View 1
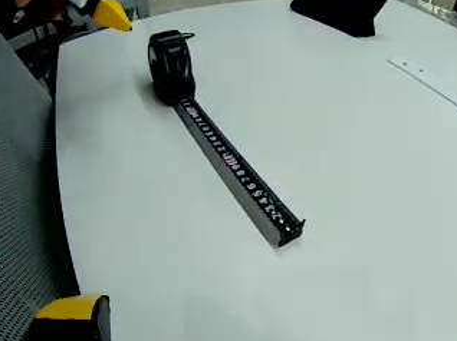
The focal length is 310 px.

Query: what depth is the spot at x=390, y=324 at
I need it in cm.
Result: 19.2 centimetres
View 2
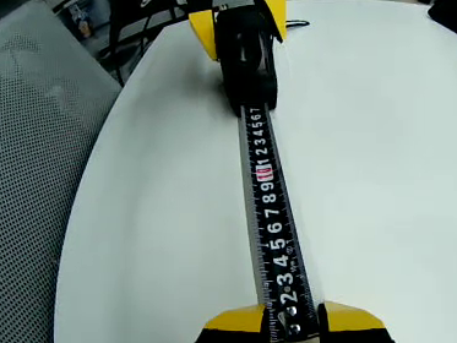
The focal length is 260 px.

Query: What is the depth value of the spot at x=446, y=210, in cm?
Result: 12.5 centimetres
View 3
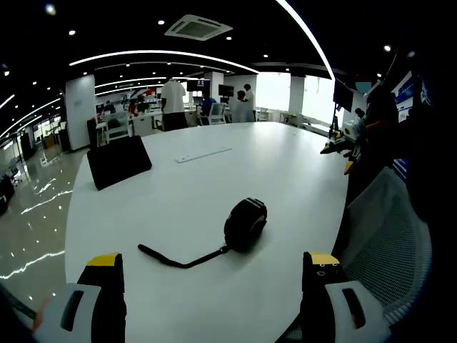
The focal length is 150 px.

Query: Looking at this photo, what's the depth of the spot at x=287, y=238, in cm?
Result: 28.6 centimetres
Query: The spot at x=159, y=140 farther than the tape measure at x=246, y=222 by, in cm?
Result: 62.7 centimetres
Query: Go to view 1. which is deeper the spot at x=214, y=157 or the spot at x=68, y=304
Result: The spot at x=214, y=157
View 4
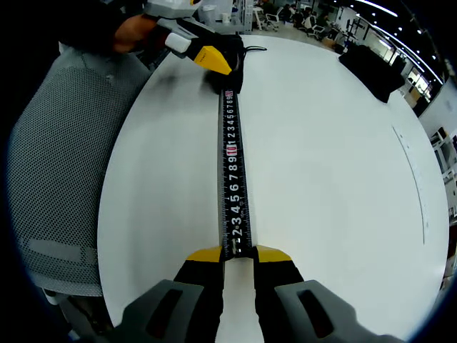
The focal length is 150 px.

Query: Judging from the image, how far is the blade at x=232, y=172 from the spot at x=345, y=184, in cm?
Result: 13.9 centimetres
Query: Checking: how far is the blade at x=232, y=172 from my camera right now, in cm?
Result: 14.0 centimetres
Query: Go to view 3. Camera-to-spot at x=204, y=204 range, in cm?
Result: 37.6 centimetres
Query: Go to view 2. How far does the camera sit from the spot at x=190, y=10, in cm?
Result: 19.4 centimetres
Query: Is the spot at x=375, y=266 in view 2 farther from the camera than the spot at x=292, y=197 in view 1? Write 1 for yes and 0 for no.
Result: 0
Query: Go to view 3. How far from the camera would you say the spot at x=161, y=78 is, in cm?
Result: 566.9 centimetres
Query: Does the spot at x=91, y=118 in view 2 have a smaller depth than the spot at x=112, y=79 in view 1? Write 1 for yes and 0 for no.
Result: 1
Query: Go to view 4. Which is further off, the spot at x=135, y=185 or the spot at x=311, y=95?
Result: The spot at x=311, y=95
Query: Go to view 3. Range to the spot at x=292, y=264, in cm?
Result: 23.1 centimetres
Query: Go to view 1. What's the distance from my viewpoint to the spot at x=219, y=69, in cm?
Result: 46.3 centimetres
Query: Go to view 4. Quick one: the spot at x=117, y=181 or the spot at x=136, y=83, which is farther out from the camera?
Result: The spot at x=136, y=83
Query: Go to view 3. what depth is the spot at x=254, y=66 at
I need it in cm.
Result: 527.3 centimetres
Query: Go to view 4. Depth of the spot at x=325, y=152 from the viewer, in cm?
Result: 16.7 centimetres
